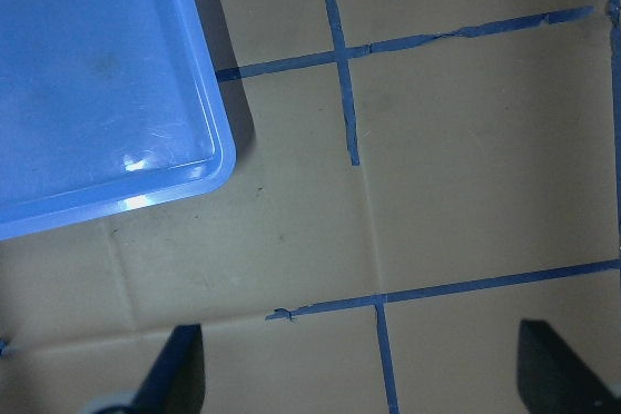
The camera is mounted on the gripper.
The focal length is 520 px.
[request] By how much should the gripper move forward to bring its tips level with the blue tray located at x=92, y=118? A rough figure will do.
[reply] 32 cm forward.
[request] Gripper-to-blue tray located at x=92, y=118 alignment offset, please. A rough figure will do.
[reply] Needs 22 cm left and 5 cm up to point at the blue tray located at x=92, y=118.
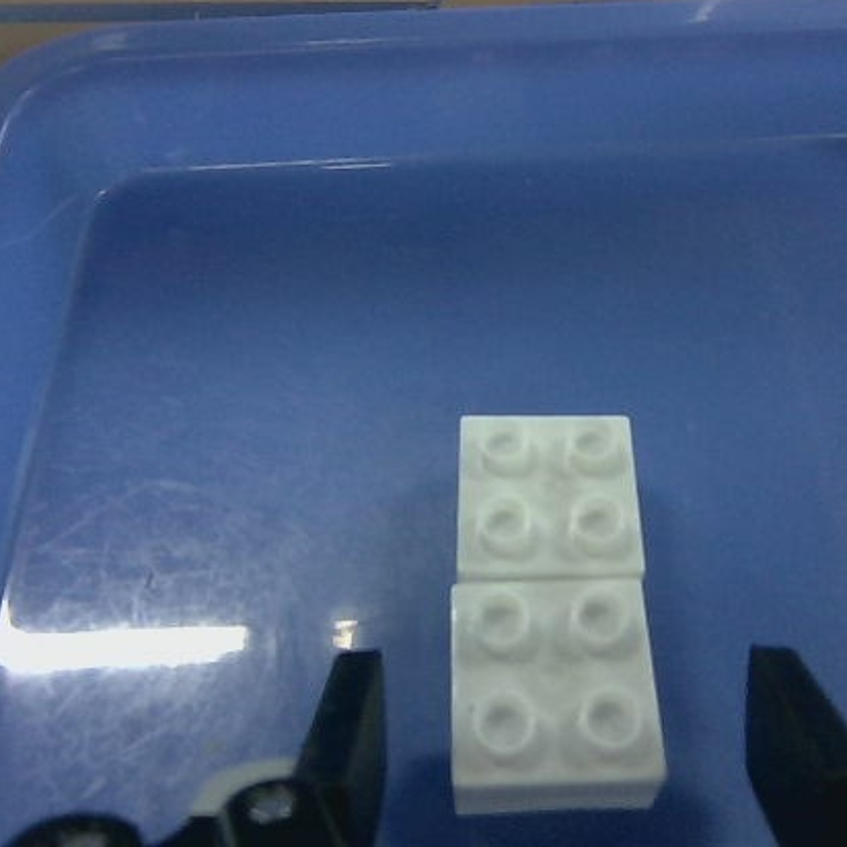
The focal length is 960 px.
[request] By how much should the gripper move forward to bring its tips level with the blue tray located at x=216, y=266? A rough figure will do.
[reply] 8 cm forward.
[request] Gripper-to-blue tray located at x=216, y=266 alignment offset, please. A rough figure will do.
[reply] Needs 8 cm left and 7 cm up to point at the blue tray located at x=216, y=266.
